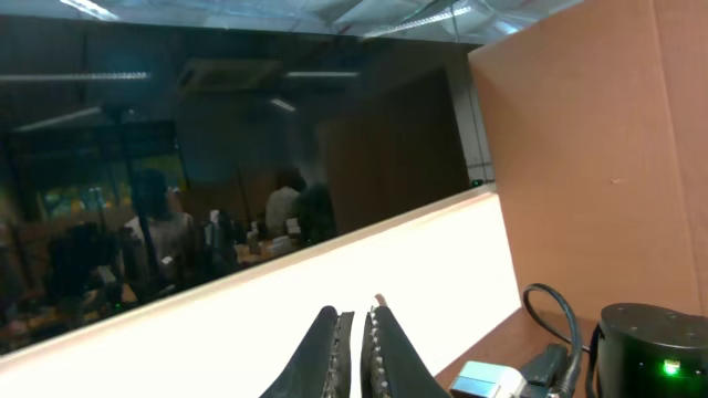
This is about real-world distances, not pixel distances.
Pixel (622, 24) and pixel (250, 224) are 86.1 centimeters apart.
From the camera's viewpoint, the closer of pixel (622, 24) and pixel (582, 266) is pixel (622, 24).
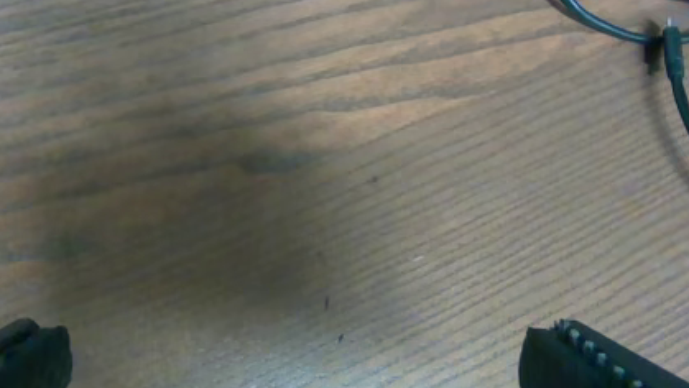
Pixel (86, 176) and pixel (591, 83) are 22.6 centimeters apart.
